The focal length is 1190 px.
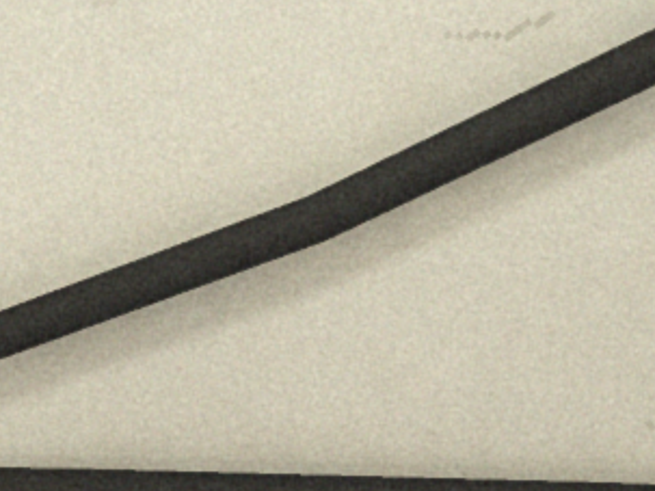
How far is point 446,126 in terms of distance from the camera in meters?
0.12

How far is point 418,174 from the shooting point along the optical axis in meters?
0.12

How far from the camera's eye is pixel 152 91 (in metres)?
0.12

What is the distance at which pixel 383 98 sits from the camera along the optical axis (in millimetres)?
120

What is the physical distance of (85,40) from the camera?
0.12m

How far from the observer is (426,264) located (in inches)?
5.06

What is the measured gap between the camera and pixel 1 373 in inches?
5.26

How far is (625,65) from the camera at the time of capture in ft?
0.38
